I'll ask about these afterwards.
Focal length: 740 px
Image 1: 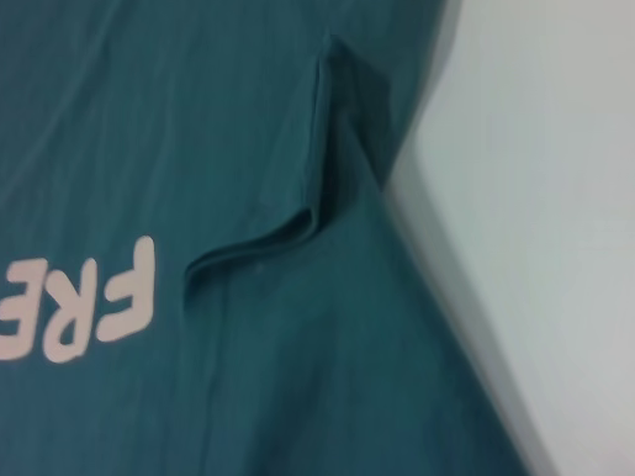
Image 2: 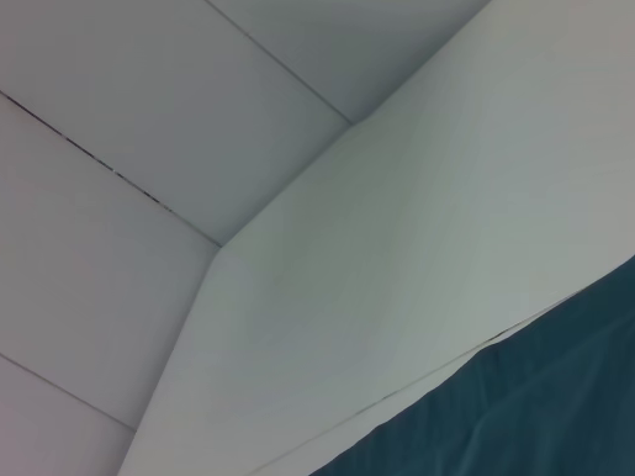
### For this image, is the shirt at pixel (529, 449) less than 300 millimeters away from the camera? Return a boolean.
false

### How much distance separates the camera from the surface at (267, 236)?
~1148 millimeters

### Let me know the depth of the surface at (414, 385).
~544 millimeters

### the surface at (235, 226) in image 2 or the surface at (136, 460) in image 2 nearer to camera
the surface at (136, 460) in image 2

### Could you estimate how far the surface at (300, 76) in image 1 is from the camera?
~340 millimeters

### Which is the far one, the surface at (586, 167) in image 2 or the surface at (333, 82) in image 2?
the surface at (333, 82) in image 2

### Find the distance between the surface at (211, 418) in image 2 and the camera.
~858 millimeters

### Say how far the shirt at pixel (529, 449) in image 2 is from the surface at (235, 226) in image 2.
~956 millimeters

